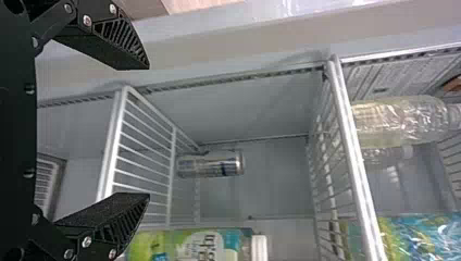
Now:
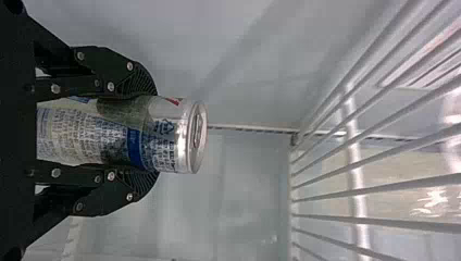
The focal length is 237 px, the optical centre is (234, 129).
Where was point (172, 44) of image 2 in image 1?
[242, 109]
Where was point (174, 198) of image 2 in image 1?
[244, 182]
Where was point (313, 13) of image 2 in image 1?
[293, 94]
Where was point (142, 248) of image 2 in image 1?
[232, 211]
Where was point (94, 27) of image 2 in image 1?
[213, 109]
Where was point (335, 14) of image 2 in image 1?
[301, 93]
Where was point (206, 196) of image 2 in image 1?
[262, 179]
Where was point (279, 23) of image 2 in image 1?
[282, 98]
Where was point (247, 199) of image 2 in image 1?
[286, 177]
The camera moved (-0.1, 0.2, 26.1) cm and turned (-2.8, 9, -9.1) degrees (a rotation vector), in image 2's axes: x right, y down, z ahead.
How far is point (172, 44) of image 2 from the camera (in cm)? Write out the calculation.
In image 1: (242, 109)
Lens distortion: small
Corrected for the turn = (242, 109) rotated by (2.8, -9, 9.1) degrees = (209, 96)
Disparity in y = 96 − 44 = 52 px
Pixels from centre = 96 − 129 = -33 px
Depth = (focal length × move down − pixels from centre × move ahead) ÷ disparity = (237 × 0.2 − (-33) × 26.1) ÷ 52 = (47.4 − (-861.3)) ÷ 52 = 908.7 ÷ 52 = 17.5 cm
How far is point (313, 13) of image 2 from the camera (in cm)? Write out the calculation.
In image 1: (293, 94)
Lens distortion: small
Corrected for the turn = (293, 94) rotated by (2.8, -9, 9.1) degrees = (261, 90)
Disparity in y = 90 − 13 = 77 px
Pixels from centre = 90 − 129 = -39 px
Depth = (focal length × move down − pixels from centre × move ahead) ÷ disparity = (237 × 0.2 − (-39) × 26.1) ÷ 77 = (47.4 − (-1017.9)) ÷ 77 = 1065.3 ÷ 77 = 13.8 cm
